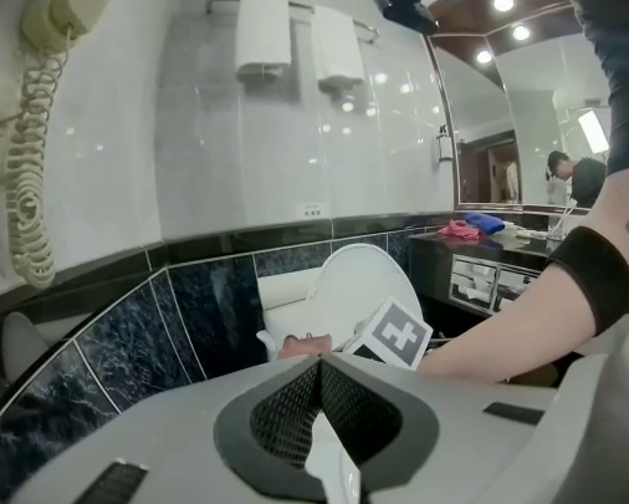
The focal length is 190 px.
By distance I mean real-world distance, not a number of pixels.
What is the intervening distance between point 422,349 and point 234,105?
62.5cm

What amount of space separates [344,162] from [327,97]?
0.215 metres

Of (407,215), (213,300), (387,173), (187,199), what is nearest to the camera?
(187,199)

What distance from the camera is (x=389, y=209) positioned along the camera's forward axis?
2.092ft

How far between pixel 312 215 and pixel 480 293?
56.1 cm

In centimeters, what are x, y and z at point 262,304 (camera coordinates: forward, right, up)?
(43.8, -12.5, -12.6)

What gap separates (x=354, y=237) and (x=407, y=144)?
432mm

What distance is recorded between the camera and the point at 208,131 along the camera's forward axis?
0.393 meters

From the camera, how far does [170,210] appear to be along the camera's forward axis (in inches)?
15.39

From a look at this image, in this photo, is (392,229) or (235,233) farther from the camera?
(392,229)

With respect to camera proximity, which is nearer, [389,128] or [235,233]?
[235,233]

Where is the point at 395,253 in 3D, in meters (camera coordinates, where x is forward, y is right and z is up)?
(0.678, 0.308, -0.003)

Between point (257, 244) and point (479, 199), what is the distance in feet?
3.371

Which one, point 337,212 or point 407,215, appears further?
point 407,215

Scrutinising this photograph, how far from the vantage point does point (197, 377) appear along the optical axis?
0.403m

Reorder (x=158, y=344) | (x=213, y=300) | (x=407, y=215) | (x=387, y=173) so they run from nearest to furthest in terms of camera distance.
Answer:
(x=158, y=344) → (x=213, y=300) → (x=387, y=173) → (x=407, y=215)

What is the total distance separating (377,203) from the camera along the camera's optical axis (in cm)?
61.2

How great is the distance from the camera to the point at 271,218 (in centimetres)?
48.9

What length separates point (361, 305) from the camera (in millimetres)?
399

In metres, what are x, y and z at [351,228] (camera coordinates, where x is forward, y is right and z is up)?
(0.583, 0.115, 0.075)

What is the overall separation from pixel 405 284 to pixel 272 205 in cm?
39.1

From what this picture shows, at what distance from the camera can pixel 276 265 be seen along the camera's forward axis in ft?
1.680

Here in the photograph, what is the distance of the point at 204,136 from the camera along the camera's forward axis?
0.391 meters
